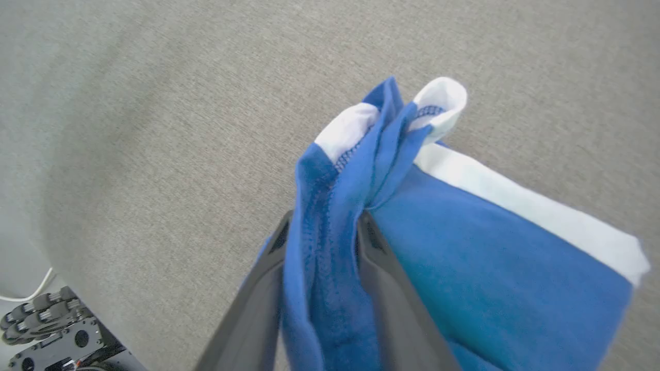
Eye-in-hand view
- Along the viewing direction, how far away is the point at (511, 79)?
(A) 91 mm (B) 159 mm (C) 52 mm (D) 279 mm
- (B) 159 mm
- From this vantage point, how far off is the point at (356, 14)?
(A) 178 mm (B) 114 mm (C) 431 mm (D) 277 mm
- (A) 178 mm
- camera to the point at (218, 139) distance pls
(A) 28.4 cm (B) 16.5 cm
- (B) 16.5 cm
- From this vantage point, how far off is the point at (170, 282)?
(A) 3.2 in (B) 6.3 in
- (B) 6.3 in
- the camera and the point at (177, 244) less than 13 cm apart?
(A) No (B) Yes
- (A) No
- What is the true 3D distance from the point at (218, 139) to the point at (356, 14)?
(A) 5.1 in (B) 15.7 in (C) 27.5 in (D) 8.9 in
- (A) 5.1 in
